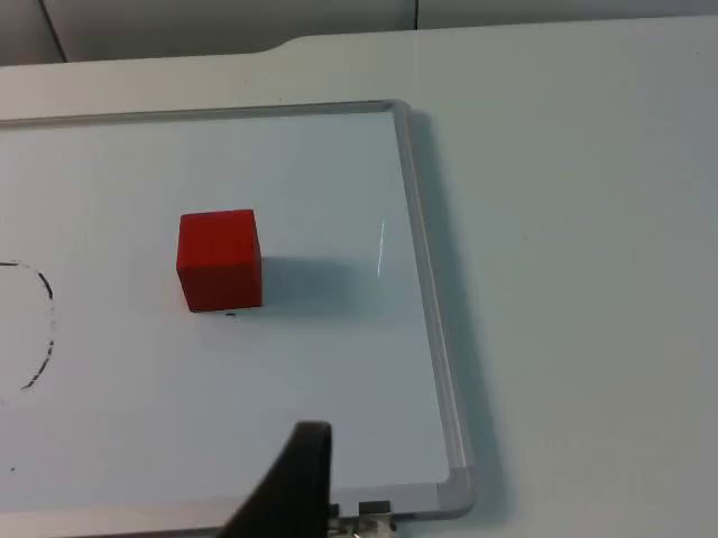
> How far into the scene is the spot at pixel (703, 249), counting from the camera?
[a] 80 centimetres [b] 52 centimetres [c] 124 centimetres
[b] 52 centimetres
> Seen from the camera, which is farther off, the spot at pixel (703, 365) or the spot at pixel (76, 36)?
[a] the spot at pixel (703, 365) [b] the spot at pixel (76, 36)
[b] the spot at pixel (76, 36)
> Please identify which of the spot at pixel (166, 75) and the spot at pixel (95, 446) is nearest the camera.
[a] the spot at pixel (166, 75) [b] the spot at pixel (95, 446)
[b] the spot at pixel (95, 446)
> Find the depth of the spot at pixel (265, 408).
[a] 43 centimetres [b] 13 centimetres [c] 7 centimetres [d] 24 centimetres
[a] 43 centimetres
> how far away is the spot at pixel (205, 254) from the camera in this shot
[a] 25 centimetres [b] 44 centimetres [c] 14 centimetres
[b] 44 centimetres
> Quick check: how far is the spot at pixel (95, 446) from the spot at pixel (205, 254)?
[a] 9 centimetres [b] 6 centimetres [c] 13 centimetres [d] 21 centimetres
[c] 13 centimetres
